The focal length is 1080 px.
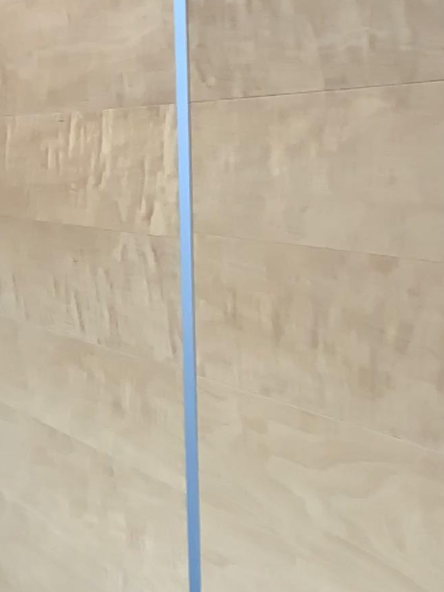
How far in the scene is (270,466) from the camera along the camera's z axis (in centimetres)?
183

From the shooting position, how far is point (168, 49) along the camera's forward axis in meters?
1.97

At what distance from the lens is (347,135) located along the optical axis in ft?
5.20

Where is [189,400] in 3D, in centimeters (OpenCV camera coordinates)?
(-6, 20, 205)

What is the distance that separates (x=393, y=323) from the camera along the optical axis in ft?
5.04

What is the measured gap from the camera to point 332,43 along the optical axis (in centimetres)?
159

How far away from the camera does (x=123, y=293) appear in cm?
221

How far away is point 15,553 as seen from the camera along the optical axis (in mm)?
2875

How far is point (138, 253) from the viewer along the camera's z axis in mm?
2140

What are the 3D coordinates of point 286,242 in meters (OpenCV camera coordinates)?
(0.10, -0.09, 1.73)

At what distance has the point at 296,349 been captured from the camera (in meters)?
1.74
